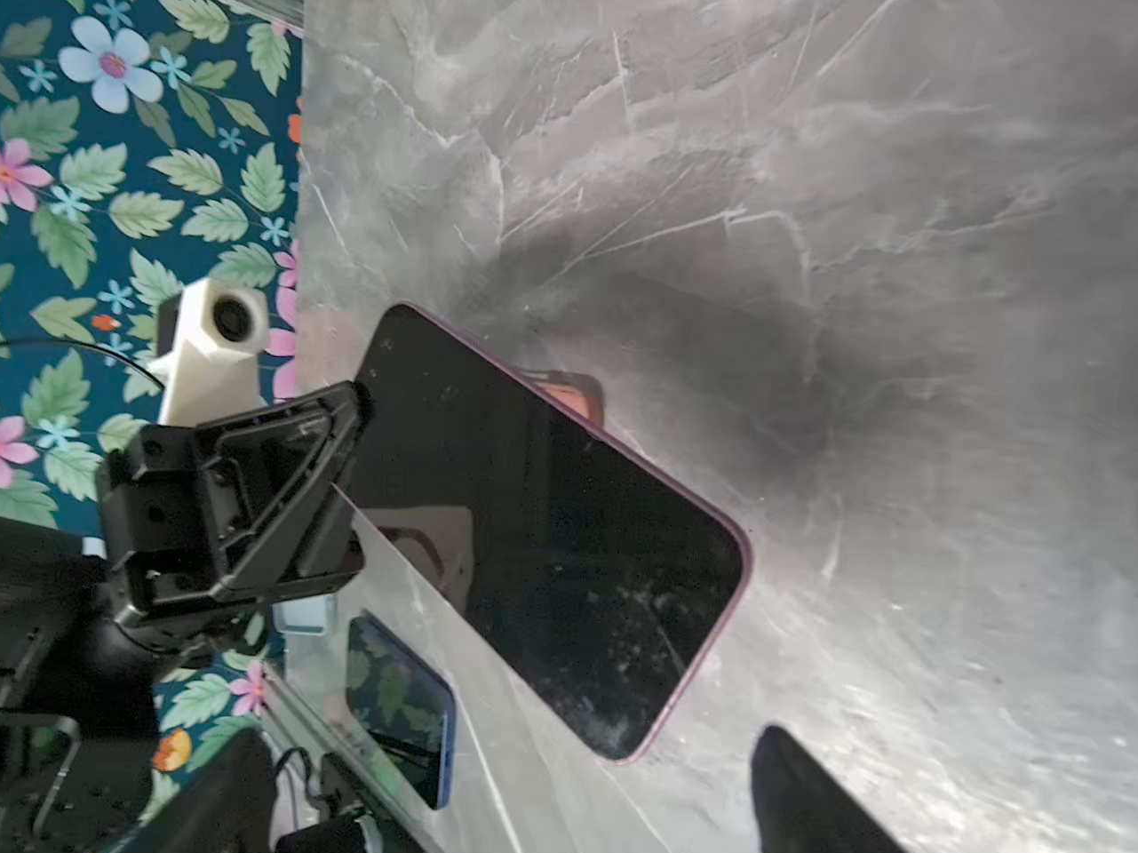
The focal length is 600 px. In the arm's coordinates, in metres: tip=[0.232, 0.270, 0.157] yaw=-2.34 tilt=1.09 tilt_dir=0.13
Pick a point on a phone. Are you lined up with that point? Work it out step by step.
Phone: pixel (592, 568)
Where the gripper would land if lowered straight down: (909, 632)
Offset right in the picture ≈ -0.041 m
Offset up in the picture ≈ 0.019 m
Picture right, in the arm's axes = (cos(yaw), sin(yaw)) = (cos(-2.34), sin(-2.34)) = (-0.696, -0.718)
Picture up, in the arm's axes = (-sin(yaw), cos(yaw)) = (0.718, -0.696)
Move = offset right · picture right + offset up · picture up = -0.041 · (-0.696, -0.718) + 0.019 · (0.718, -0.696) = (0.042, 0.016) m
Target = tip + move = (0.232, 0.270) + (0.042, 0.016) = (0.274, 0.286) m
Length of the move = √(0.042² + 0.016²) = 0.045 m
Lined up (within 0.02 m)? 0.045 ≥ 0.02, so no
